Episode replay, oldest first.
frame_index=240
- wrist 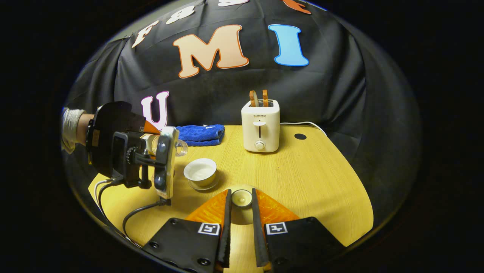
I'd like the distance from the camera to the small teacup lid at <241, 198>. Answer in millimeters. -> 131 millimeters.
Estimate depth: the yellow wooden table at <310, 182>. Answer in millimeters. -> 268 millimeters.
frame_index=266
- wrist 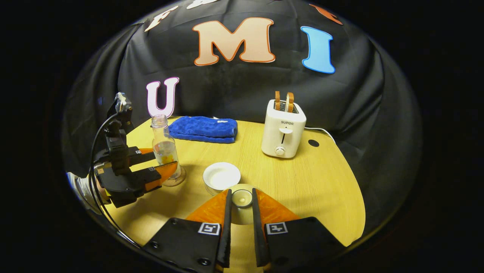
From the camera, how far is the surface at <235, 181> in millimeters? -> 259 millimeters.
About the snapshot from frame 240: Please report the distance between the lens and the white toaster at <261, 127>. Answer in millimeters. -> 361 millimeters.
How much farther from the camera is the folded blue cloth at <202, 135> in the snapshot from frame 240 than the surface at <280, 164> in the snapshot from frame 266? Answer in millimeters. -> 131 millimeters.
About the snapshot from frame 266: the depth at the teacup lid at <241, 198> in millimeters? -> 131 millimeters.
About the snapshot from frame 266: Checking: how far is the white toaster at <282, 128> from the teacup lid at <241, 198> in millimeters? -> 258 millimeters.
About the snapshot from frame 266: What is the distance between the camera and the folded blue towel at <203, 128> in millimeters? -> 506 millimeters.
